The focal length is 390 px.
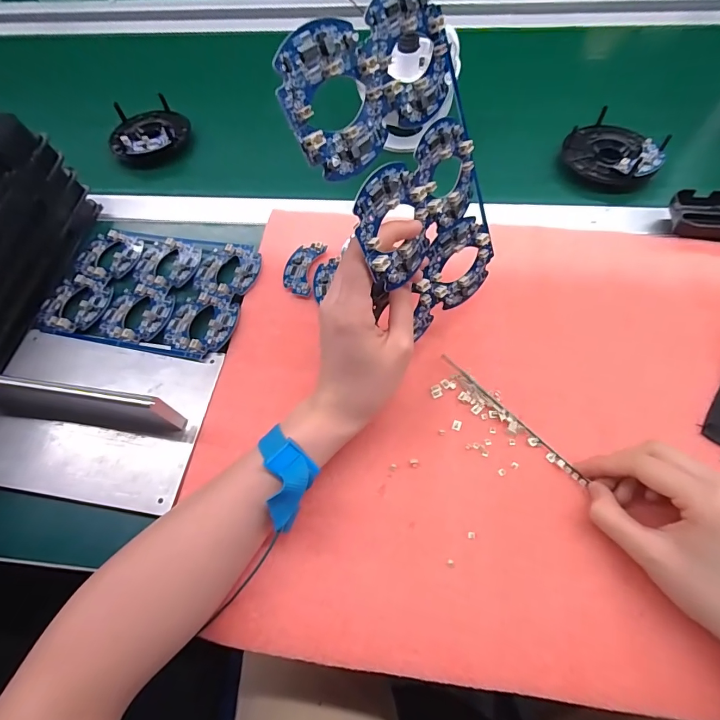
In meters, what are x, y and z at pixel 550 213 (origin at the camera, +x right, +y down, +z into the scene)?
(0.204, -0.157, 0.423)

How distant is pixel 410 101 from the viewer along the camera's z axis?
0.761 ft

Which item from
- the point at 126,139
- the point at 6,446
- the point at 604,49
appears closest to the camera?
the point at 6,446

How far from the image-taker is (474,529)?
279 millimetres

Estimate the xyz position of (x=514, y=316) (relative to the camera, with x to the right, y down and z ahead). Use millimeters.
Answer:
(143, -41, 365)

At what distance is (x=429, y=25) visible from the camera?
0.230 m

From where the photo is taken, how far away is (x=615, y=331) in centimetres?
36.2

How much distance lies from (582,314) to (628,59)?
138.6 centimetres

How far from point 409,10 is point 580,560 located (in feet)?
1.156

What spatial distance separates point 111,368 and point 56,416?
58 millimetres

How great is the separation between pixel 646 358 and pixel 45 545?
20.15 inches

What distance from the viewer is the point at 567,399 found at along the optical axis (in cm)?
33.2

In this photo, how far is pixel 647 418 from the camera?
1.039ft

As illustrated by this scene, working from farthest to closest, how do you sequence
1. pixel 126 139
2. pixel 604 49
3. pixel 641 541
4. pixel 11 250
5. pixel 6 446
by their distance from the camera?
pixel 604 49, pixel 126 139, pixel 11 250, pixel 6 446, pixel 641 541

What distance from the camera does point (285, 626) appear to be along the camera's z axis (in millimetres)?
261

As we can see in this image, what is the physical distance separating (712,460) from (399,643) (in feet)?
0.862

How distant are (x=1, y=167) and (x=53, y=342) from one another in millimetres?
163

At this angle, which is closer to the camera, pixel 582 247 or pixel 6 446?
pixel 6 446

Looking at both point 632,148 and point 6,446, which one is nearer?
point 6,446

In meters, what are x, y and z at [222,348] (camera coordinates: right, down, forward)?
(-0.123, -0.010, 0.354)

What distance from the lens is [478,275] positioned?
0.331m

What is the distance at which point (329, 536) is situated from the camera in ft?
0.917

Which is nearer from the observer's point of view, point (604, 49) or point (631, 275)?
point (631, 275)
